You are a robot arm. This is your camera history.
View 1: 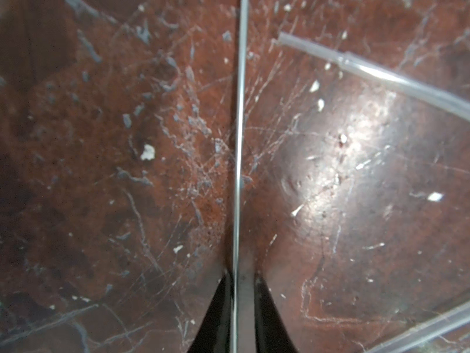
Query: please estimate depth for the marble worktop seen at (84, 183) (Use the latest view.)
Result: approximately 8.4 cm
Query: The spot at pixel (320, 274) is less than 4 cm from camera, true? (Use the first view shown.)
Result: no
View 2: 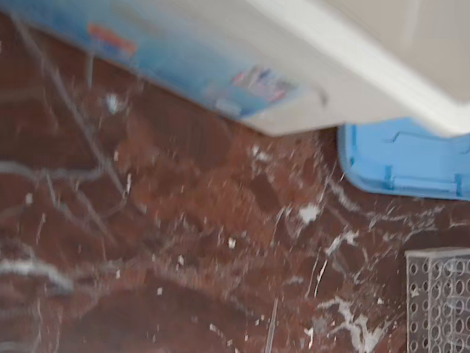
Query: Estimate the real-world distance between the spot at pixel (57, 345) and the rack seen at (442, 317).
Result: approximately 34.3 cm
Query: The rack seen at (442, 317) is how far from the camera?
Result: approximately 37.5 cm
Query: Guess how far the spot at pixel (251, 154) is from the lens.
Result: approximately 33.6 cm
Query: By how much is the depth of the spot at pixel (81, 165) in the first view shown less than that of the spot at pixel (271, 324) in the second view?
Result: 24.5 cm
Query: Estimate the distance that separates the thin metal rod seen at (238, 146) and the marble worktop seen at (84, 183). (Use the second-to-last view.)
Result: approximately 6.5 cm
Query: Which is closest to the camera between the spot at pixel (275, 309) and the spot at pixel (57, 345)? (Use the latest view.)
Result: the spot at pixel (57, 345)
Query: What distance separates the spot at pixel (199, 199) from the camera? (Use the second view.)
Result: approximately 31.4 cm
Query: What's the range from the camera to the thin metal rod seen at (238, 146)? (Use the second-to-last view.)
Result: approximately 7.4 cm
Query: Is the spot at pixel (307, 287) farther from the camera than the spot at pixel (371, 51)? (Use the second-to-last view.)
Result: yes
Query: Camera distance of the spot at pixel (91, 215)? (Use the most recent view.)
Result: approximately 28.1 cm
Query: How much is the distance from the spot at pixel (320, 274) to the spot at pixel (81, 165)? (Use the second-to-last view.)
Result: approximately 11.2 cm
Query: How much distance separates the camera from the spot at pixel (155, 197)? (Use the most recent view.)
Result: approximately 30.0 cm
